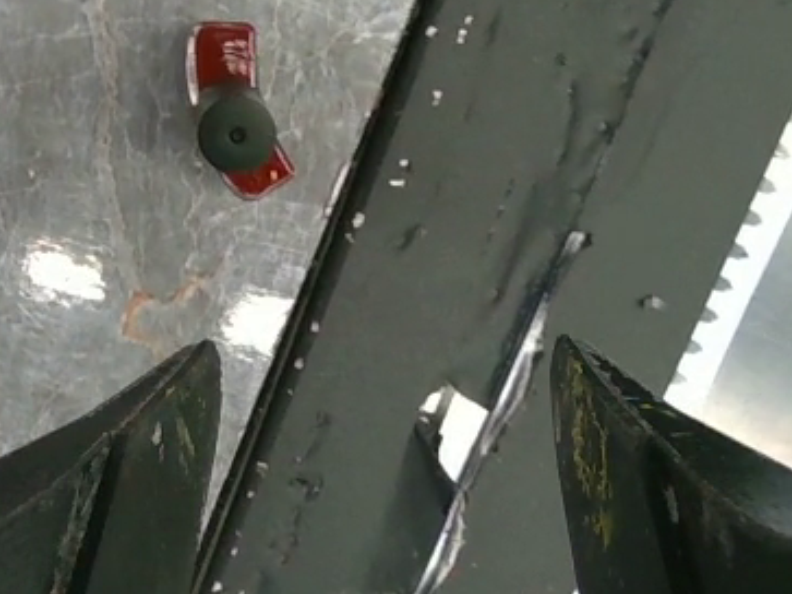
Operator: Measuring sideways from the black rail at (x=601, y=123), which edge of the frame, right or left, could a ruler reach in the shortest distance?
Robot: Right.
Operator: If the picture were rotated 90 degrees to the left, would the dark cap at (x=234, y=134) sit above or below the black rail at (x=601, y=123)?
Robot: Below.
